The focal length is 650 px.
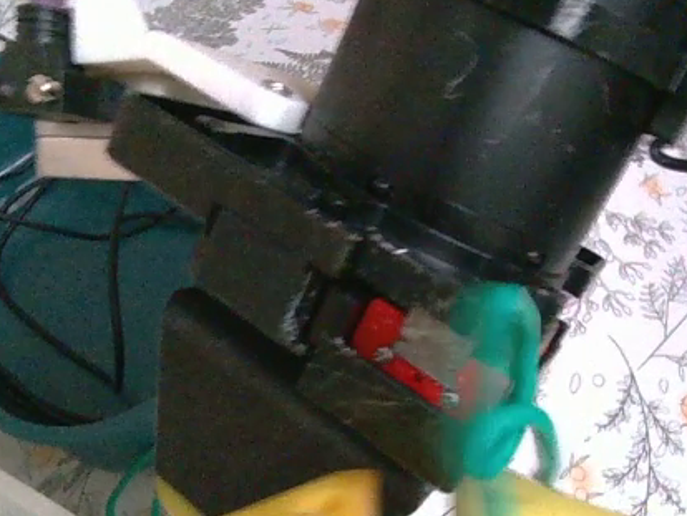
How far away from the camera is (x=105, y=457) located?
25.2 centimetres

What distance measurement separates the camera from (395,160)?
9.8 cm

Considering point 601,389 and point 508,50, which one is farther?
point 601,389

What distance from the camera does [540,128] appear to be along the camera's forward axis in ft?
0.30

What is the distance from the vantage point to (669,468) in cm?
26.6

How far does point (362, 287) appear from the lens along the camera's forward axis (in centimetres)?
8.7

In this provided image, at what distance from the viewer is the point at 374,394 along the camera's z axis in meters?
0.09

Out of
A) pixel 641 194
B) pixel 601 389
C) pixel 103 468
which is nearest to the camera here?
pixel 103 468

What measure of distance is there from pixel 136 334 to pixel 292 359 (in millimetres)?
236

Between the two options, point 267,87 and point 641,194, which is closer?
point 267,87

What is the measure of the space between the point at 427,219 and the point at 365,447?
3.7cm

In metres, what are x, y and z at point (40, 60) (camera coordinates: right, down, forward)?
(-0.061, -0.040, 0.137)

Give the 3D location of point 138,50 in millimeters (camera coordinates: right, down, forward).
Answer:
(-39, -40, 128)

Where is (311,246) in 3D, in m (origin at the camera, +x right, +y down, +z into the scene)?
(-0.004, -0.001, 0.084)

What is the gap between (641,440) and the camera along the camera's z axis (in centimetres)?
27.5

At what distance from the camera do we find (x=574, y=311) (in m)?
0.32

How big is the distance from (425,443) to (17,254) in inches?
13.45

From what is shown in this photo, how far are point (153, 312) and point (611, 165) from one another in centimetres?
27.9

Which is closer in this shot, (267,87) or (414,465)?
(414,465)

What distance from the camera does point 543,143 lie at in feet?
0.30

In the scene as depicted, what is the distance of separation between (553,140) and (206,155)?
50 mm

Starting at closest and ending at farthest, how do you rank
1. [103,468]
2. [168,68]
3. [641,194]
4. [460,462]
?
[460,462] → [168,68] → [103,468] → [641,194]
